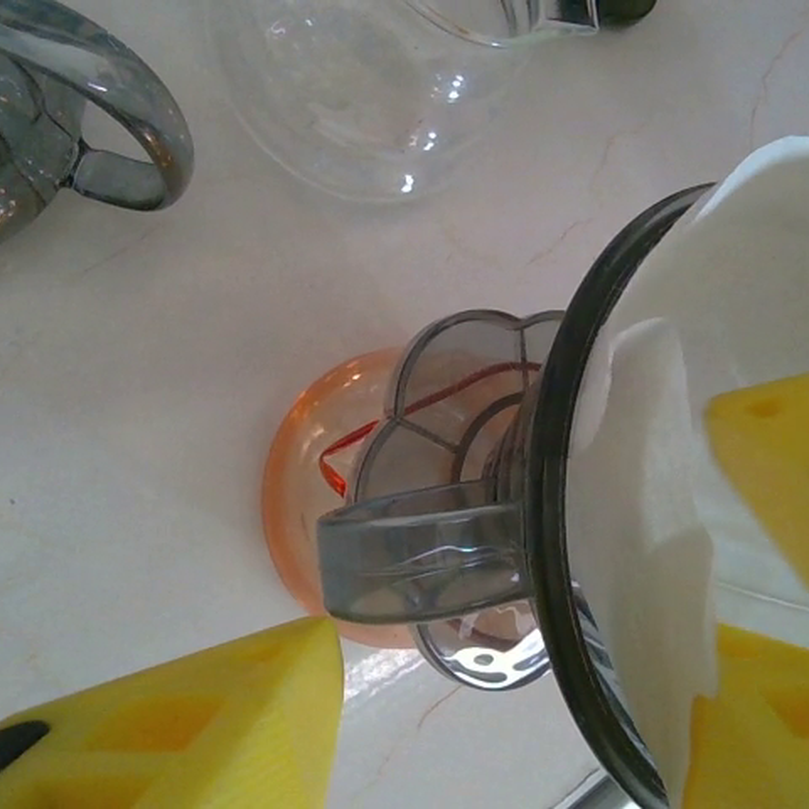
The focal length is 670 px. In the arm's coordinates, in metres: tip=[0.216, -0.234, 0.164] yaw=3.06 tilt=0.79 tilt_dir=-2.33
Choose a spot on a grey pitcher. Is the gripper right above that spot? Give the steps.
Grey pitcher: pixel (26, 59)
Spot straight below the gripper: (497, 650)
Error right in the image ≈ -0.066 m
Error up in the image ≈ 0.108 m
Image right, in the arm's axes = (cos(yaw), sin(yaw)) = (cos(3.06), sin(3.06)) = (-0.997, 0.082)
Image up, in the arm's axes = (-sin(yaw), cos(yaw)) = (-0.082, -0.997)
Move = error right * image right + error up * image up = -0.066 * (-0.997, 0.082) + 0.108 * (-0.082, -0.997) = (0.057, -0.113) m
Goal = tip + move = (0.216, -0.234) + (0.057, -0.113) = (0.273, -0.347) m
Distance to move = sqrt(0.057^2 + (-0.113)^2) = 0.127 m
Lined up (within 0.02 m)? 0.127 >= 0.02, so no
